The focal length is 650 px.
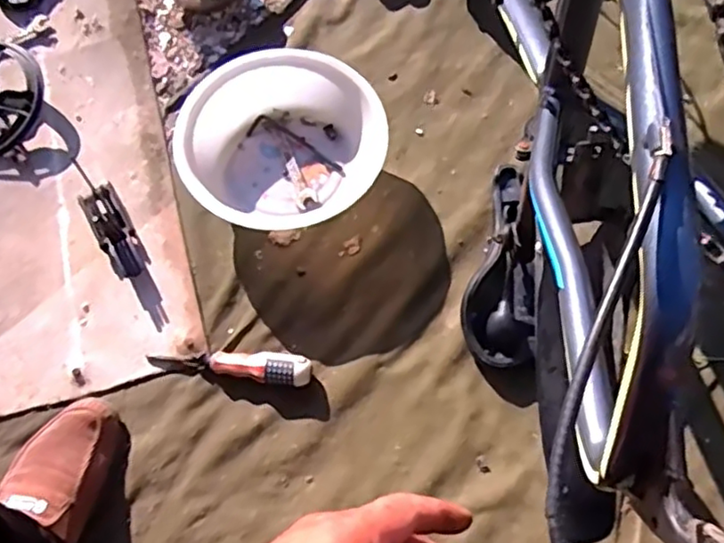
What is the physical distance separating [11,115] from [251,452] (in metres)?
0.558

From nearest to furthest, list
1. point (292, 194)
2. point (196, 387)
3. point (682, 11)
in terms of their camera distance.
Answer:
point (196, 387) < point (292, 194) < point (682, 11)

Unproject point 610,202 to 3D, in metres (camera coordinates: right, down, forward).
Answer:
(0.201, -0.056, 0.529)

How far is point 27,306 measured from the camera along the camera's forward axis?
791mm

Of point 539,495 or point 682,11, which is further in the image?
point 682,11

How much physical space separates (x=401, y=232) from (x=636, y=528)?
0.418 metres

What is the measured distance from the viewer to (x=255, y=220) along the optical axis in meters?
0.814

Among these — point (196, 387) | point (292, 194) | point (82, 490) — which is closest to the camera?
point (82, 490)

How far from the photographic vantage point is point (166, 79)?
0.898 m

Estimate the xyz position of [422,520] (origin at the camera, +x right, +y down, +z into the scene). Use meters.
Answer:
(0.031, 0.129, 0.336)

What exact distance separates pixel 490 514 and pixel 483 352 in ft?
0.568

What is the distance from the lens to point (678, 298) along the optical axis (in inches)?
8.52

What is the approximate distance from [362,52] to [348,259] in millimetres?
299

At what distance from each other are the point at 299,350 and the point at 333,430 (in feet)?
0.340

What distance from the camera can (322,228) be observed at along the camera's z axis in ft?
2.654

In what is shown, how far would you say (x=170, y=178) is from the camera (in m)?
0.840

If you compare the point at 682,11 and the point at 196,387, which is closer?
the point at 196,387

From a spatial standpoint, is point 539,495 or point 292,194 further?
point 292,194

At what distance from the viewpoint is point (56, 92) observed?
0.881 meters

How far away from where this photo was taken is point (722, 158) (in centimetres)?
85.4

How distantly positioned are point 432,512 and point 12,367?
0.617m

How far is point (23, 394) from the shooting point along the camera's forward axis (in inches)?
29.32

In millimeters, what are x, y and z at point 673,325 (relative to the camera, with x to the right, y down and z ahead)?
(105, 18, 220)
